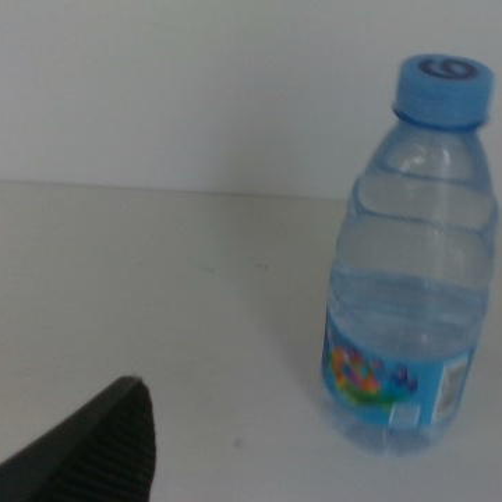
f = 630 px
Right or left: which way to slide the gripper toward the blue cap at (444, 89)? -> Right.
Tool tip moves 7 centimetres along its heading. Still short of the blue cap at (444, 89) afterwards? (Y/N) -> Y.
